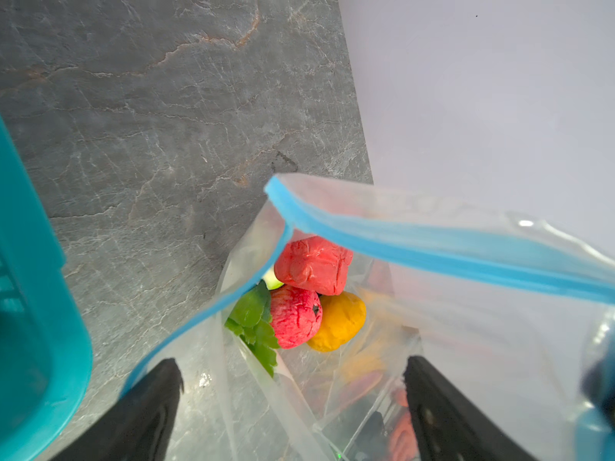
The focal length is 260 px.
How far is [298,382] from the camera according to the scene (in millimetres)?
341

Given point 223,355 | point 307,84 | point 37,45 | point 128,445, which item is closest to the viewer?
point 128,445

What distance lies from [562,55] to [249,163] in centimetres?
45.5

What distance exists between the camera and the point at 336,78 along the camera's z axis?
0.462 metres

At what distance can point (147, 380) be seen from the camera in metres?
0.076

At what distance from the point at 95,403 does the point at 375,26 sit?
25.37 inches

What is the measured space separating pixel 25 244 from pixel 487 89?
0.570m

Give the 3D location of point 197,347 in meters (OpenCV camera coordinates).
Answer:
(-0.108, 0.107, 0.247)

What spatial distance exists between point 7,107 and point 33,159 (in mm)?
34

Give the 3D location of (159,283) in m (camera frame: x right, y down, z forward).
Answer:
(-0.134, 0.045, 0.225)

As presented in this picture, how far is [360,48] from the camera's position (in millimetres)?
514

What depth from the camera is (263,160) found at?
0.325 meters

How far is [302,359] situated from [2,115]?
0.360 meters

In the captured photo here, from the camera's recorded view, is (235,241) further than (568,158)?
No

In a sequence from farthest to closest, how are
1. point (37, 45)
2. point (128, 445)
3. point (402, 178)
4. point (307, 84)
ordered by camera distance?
point (402, 178) → point (307, 84) → point (37, 45) → point (128, 445)

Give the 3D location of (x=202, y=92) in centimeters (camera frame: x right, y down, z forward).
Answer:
(-11.4, -13.8, 26.8)

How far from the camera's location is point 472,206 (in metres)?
0.483

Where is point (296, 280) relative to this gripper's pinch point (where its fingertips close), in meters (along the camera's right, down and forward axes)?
(-0.002, -0.008, 0.139)

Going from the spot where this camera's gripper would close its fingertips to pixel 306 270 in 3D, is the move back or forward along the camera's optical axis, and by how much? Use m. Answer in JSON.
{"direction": "forward", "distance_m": 0.135}

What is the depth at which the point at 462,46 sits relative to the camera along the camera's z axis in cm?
44.0

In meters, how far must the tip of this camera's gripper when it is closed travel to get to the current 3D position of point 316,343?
0.229

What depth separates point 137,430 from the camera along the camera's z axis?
0.067 m

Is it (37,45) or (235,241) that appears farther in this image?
(235,241)

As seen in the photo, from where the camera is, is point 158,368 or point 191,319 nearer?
point 158,368

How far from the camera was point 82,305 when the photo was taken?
18.4 centimetres

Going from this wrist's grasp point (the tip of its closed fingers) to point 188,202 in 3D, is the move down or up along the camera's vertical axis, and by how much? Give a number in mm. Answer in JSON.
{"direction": "up", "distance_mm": 76}

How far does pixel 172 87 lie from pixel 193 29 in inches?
2.84
